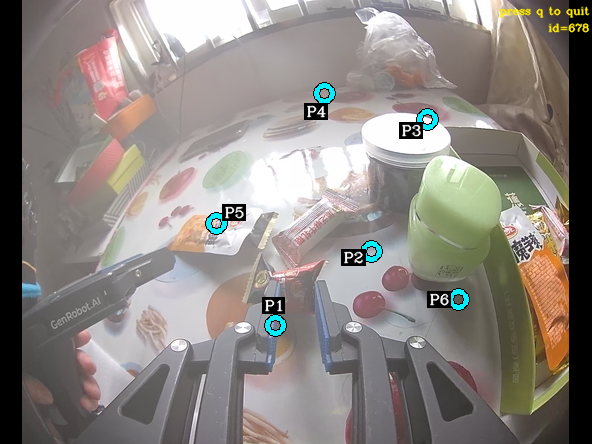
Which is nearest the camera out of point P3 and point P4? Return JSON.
{"estimate": "point P3"}
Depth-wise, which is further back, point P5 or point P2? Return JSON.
{"estimate": "point P5"}
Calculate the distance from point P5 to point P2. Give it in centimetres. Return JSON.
{"estimate_cm": 13.9}
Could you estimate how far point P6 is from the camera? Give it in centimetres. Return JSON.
{"estimate_cm": 10.1}
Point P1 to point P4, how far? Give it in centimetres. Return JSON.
{"estimate_cm": 49.9}
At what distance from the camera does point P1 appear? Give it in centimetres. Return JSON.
{"estimate_cm": 8.5}
